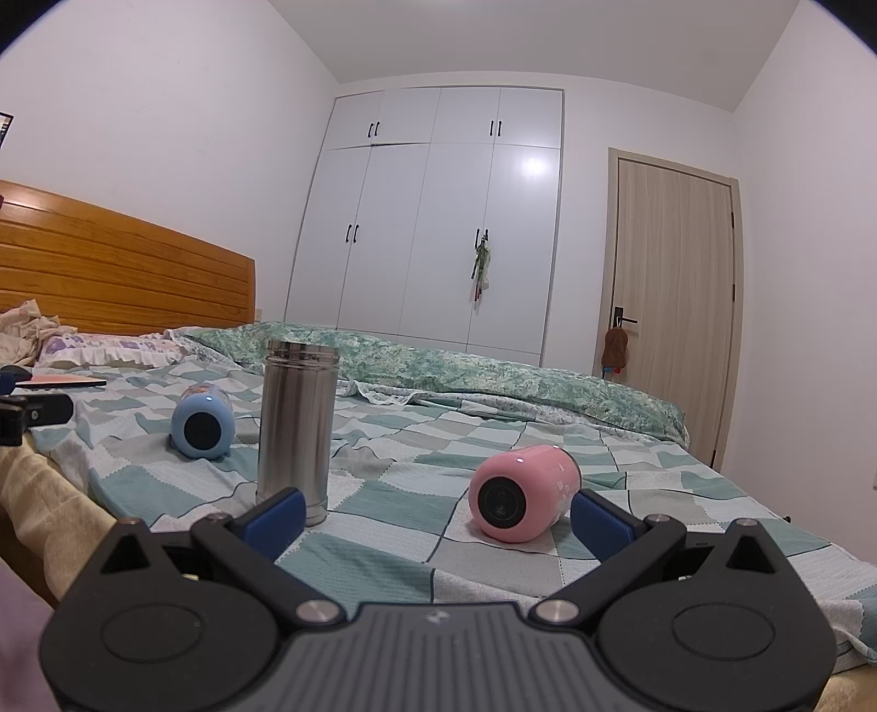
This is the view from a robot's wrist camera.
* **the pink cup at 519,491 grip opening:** 8 centimeters
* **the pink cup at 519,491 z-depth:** 33 centimeters
